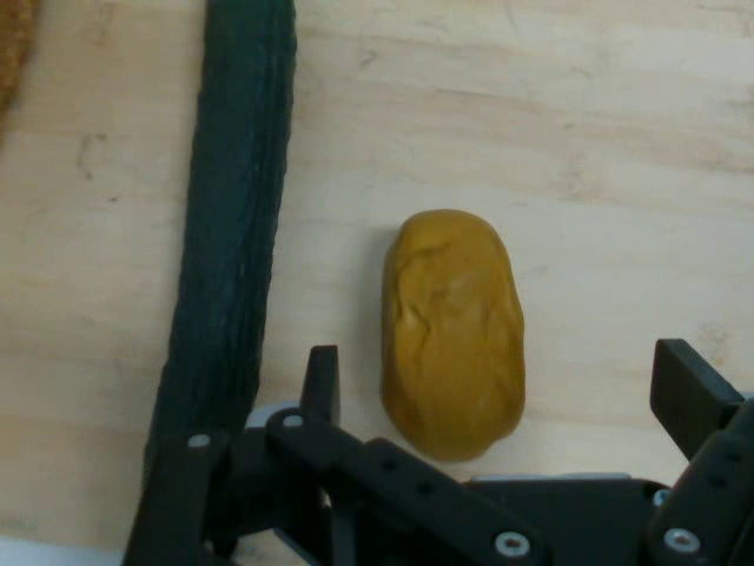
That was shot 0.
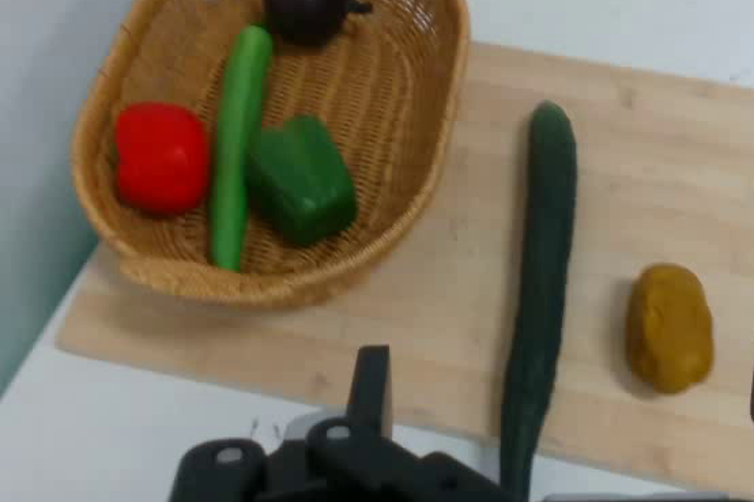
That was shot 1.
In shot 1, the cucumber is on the right.
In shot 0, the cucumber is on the left.
